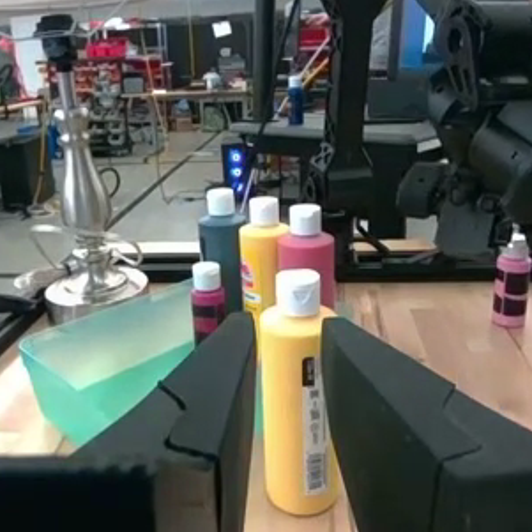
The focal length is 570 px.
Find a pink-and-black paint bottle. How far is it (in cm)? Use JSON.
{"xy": [209, 310], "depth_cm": 52.2}
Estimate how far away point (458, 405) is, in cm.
6.9
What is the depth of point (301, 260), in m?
0.487
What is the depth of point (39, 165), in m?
3.885
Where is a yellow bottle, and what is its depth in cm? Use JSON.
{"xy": [299, 463], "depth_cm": 36.8}
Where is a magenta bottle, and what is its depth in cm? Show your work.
Pixel: (304, 244)
Edges: (280, 256), (333, 256)
Apparent size = 333 - 280 = 53 px
Actual size ≈ 4.5 cm
Depth = focal length * actual size / apparent size = 570 * 4.5 / 53 = 48.4 cm
